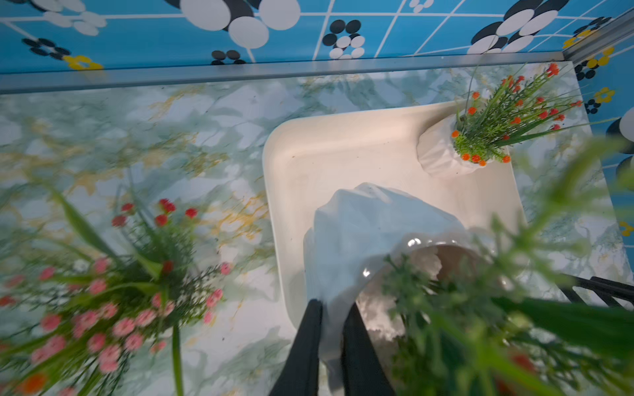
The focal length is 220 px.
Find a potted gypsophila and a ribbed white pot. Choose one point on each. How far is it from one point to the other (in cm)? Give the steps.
Potted gypsophila: pixel (115, 306), depth ~ 15.9 cm
Ribbed white pot: pixel (441, 161), depth ~ 34.5 cm
Difference in the image plane ~ 34.9 cm
Depth difference = 34.5 - 15.9 = 18.6 cm
Total distance = sqrt(difference in the image plane**2 + depth difference**2) = sqrt(34.9**2 + 18.6**2) = 39.5 cm
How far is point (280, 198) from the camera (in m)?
0.334
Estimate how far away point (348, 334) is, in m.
0.073
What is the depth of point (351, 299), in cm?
8.1
